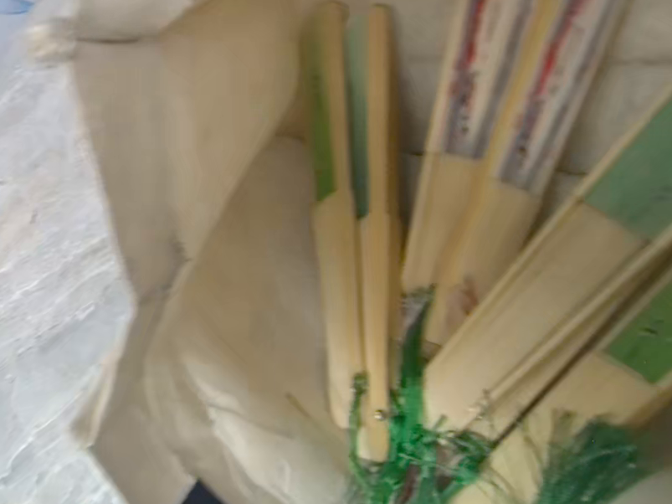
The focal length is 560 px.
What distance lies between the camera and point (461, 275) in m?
0.279

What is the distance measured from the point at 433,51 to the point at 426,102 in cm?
2.5

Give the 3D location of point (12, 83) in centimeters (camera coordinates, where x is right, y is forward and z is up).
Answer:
(-33.7, 52.3, 16.9)

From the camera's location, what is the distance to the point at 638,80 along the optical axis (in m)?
0.284

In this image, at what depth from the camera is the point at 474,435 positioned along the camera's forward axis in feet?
0.842

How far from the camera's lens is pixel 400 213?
31.4 cm

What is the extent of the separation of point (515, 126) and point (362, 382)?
12.3 centimetres

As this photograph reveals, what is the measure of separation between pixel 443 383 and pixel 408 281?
49 mm

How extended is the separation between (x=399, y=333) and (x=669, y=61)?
147 millimetres

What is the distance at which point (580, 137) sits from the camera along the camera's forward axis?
0.286 metres

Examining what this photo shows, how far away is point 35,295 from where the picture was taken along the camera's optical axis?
15.80 inches

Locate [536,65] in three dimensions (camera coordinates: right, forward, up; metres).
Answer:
(0.079, 0.279, 0.075)

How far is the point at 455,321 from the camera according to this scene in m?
0.276

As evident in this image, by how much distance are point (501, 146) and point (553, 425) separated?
10.7 cm

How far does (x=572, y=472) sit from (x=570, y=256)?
7.4 cm

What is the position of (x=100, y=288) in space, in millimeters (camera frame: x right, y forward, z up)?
(-170, 385, -26)

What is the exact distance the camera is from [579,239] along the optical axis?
0.863ft

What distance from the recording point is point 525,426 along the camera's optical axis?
0.839 feet
